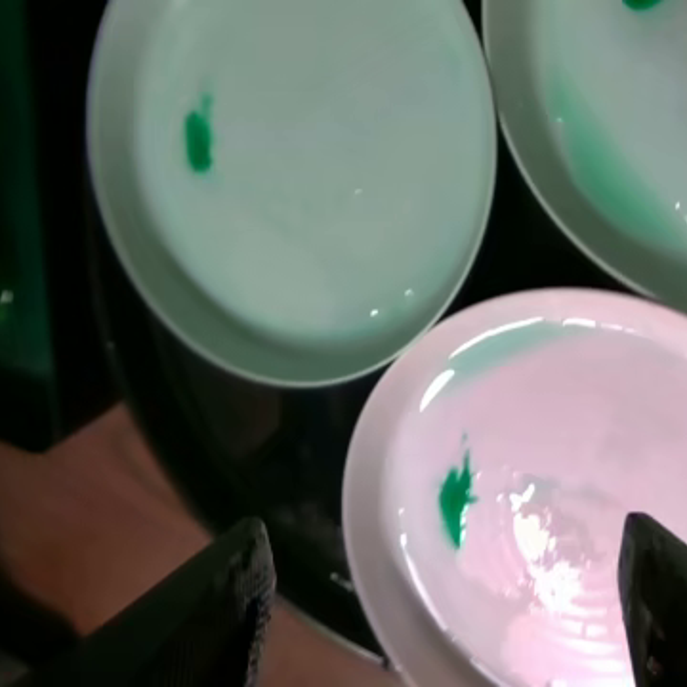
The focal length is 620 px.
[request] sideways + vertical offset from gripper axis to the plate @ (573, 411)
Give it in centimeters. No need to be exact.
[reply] Right: 5 cm, down: 5 cm
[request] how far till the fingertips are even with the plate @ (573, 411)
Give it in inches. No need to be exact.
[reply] Approximately 5 in
